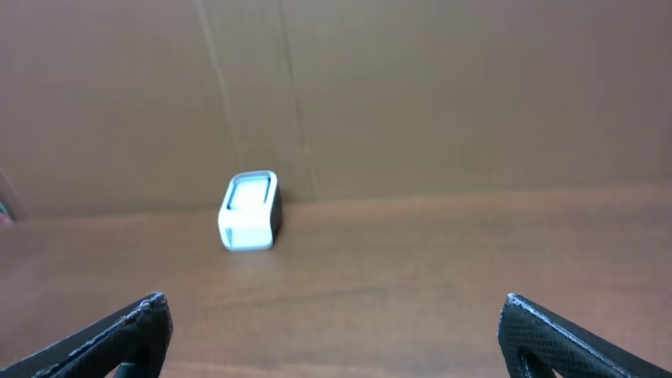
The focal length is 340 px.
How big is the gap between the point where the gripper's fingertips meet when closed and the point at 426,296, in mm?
360

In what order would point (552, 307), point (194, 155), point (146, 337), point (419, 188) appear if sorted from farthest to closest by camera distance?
1. point (194, 155)
2. point (419, 188)
3. point (552, 307)
4. point (146, 337)

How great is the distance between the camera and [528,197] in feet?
1.939

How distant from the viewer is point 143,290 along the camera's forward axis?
517mm

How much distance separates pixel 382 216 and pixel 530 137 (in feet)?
0.953

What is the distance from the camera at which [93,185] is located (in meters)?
0.802

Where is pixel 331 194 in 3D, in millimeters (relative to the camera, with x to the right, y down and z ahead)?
(-3, 15, 699)

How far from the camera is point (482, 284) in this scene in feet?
1.393

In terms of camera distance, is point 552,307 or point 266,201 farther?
point 266,201

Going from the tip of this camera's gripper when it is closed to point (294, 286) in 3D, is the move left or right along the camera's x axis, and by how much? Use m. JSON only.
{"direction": "left", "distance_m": 0.054}

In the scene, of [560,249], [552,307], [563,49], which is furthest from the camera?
[563,49]

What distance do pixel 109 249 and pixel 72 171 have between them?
0.923 ft

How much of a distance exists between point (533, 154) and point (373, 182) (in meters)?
0.289

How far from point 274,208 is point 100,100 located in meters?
0.450

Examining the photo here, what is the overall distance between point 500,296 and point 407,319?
0.114 metres

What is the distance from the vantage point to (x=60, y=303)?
1.703 ft

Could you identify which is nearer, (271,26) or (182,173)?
(271,26)

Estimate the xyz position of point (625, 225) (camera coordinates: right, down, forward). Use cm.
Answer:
(42.0, 5.4, 48.4)

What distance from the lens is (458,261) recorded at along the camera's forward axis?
0.468 metres

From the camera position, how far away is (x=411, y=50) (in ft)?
1.821

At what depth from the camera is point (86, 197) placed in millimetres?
824

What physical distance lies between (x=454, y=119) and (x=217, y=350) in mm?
504

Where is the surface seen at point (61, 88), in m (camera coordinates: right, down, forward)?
(-0.567, -0.206, 0.703)

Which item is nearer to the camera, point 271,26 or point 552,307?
point 552,307

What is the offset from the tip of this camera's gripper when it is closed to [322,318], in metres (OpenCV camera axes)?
(-0.012, 0.125, 0.319)

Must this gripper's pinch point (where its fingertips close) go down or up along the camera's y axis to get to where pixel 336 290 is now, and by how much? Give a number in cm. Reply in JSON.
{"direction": "down", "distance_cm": 10.2}

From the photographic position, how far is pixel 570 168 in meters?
0.598
